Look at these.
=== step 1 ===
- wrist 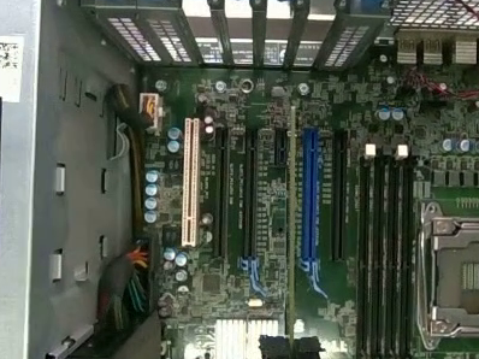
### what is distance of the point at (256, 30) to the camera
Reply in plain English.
From the lens, the point at (256, 30) is about 10.1 inches away.

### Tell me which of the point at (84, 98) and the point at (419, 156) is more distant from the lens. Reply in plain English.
Measured from the camera, the farther of the point at (84, 98) and the point at (419, 156) is the point at (419, 156).

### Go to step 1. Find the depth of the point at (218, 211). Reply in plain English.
In camera coordinates, the point at (218, 211) has a depth of 12.8 inches.

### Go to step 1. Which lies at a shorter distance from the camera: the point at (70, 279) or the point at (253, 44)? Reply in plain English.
Between the point at (253, 44) and the point at (70, 279), the nearer to the camera turns out to be the point at (70, 279).

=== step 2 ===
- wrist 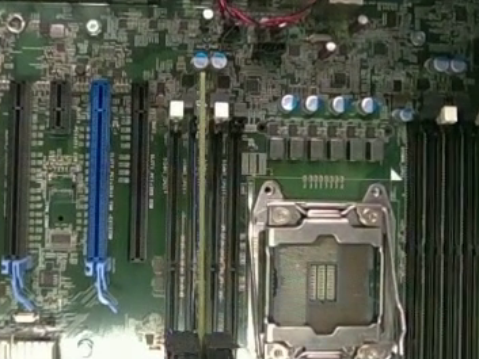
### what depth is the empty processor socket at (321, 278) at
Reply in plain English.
The empty processor socket at (321, 278) is at a depth of 11.2 inches.

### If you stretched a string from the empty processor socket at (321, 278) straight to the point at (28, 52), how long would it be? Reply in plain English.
As the crow flies, the empty processor socket at (321, 278) to the point at (28, 52) is 7.5 inches.

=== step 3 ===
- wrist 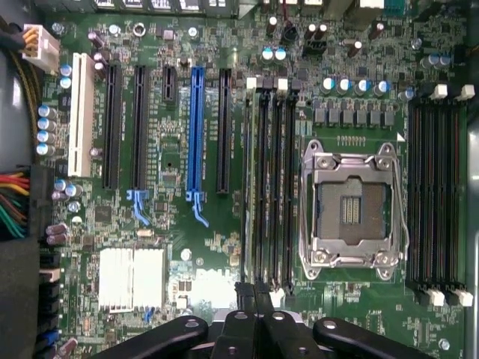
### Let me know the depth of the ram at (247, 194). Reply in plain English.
The ram at (247, 194) appears at a camera distance of 8.7 inches.

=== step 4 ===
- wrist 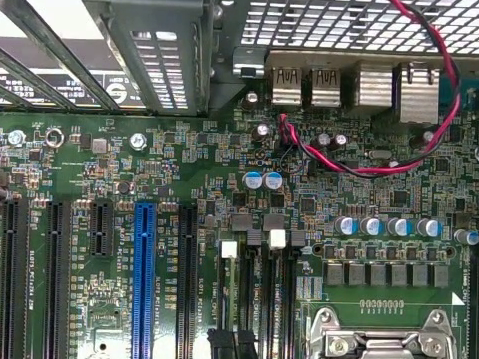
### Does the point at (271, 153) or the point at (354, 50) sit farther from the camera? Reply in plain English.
Between the point at (271, 153) and the point at (354, 50), the one lying at greater depth is the point at (271, 153).

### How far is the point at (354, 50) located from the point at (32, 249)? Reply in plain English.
The actual distance between the point at (354, 50) and the point at (32, 249) is close to 6.7 inches.

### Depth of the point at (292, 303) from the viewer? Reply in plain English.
The point at (292, 303) is at a depth of 7.5 inches.

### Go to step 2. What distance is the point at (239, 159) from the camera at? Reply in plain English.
The estimated depth of the point at (239, 159) from the camera is 10.9 inches.

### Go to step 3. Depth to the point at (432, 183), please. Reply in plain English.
The camera sees the point at (432, 183) at a depth of 8.7 inches.

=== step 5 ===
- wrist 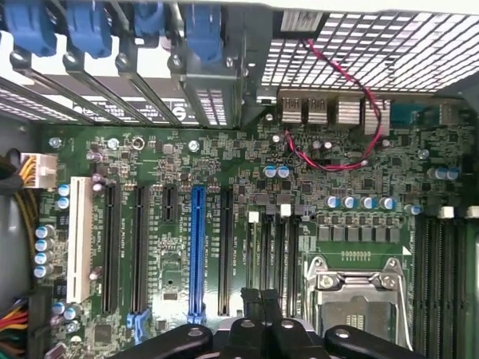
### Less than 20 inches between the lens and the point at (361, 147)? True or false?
True

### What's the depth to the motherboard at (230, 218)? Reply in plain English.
The camera is separated from the motherboard at (230, 218) by 9.0 inches.

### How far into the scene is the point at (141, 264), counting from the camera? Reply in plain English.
The point at (141, 264) is at a depth of 8.7 inches.

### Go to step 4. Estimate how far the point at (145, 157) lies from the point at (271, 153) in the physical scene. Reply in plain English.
The point at (271, 153) and the point at (145, 157) sit about 2.4 inches from each other.

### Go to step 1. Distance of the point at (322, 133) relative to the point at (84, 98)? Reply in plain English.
The 3D distance between the point at (84, 98) and the point at (322, 133) comes to 6.4 inches.

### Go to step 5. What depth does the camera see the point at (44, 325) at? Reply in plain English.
From the lens, the point at (44, 325) is about 8.5 inches away.

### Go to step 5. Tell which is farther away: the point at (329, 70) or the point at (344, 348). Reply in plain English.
Measured from the camera, the farther of the point at (329, 70) and the point at (344, 348) is the point at (329, 70).

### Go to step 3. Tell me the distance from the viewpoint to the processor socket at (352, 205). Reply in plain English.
The range from the camera to the processor socket at (352, 205) is 8.7 inches.

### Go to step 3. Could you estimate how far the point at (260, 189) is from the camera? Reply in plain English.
The depth at the point at (260, 189) is 8.7 inches.

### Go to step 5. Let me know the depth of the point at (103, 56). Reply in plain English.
The depth of the point at (103, 56) is 4.8 inches.

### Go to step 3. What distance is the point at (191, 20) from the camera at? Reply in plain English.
The camera sees the point at (191, 20) at a depth of 8.8 inches.

